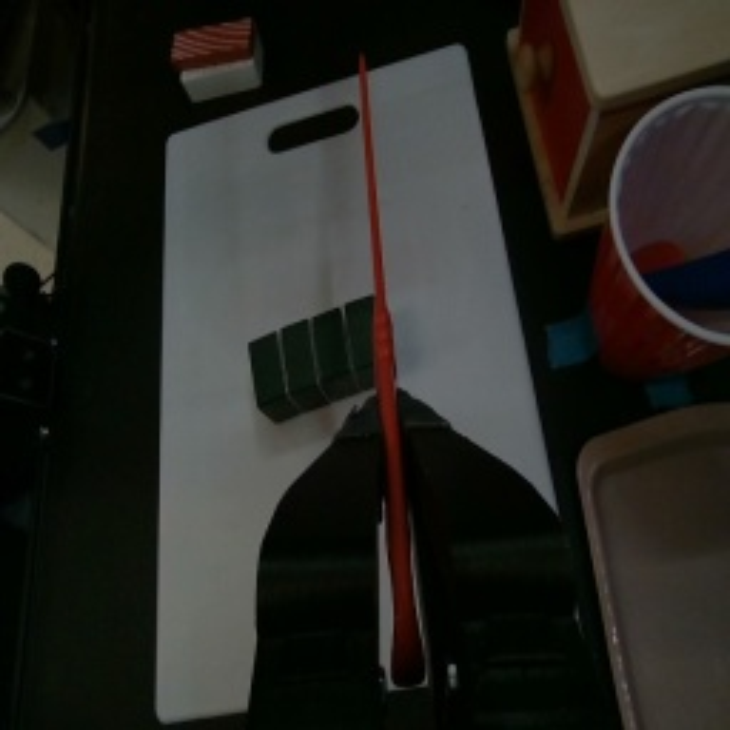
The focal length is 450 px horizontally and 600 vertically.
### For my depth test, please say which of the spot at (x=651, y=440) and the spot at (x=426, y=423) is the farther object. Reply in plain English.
The spot at (x=651, y=440) is further.

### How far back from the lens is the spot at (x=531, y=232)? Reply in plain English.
Around 33.2cm.

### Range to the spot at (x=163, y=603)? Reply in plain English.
Estimated at 30.7cm.

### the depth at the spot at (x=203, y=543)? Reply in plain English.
It's about 31.3cm away.

